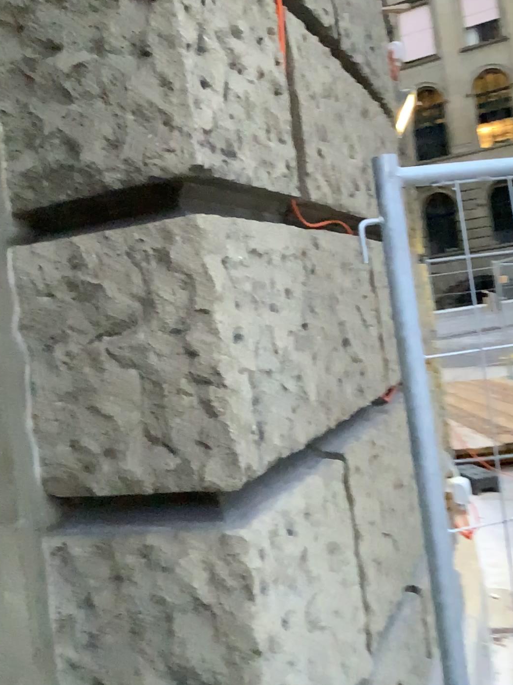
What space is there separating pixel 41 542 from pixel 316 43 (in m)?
1.39

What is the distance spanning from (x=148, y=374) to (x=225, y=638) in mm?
432

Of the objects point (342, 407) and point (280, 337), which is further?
point (342, 407)

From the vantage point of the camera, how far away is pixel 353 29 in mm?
2477

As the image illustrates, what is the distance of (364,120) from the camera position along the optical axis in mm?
2529

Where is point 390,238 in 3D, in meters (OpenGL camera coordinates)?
(0.23, 0.18, -1.31)

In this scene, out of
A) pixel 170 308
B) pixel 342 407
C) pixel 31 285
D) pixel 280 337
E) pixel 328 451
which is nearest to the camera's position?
pixel 170 308

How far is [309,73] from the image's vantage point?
1906 millimetres

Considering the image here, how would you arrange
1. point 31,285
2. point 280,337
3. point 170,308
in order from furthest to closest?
point 280,337
point 31,285
point 170,308

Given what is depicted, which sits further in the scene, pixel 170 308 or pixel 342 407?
pixel 342 407

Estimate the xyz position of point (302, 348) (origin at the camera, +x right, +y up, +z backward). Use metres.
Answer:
(0.09, -0.01, -1.60)

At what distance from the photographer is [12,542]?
1343mm

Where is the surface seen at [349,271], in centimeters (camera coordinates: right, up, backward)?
(24, 18, -202)

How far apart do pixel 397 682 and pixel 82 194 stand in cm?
149

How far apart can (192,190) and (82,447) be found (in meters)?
0.49

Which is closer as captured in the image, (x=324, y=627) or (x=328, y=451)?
(x=324, y=627)

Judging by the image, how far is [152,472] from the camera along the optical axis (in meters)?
1.29

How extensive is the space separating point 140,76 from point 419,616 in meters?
1.73

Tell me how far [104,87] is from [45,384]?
20.3 inches

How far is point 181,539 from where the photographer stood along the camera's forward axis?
1274mm

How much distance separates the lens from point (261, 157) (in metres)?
1.52

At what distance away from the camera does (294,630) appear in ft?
4.53

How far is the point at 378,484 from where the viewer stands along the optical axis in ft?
6.71
